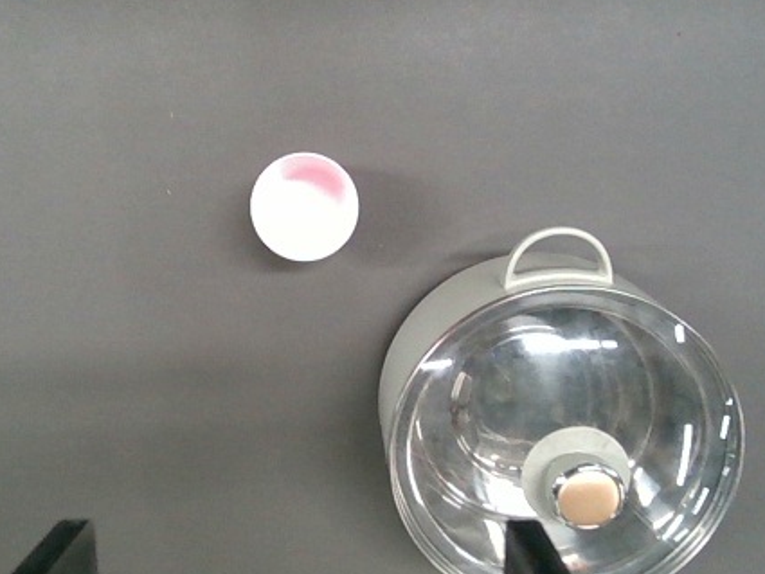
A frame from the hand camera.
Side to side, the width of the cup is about 7.9 cm.
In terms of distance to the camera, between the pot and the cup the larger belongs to the cup.
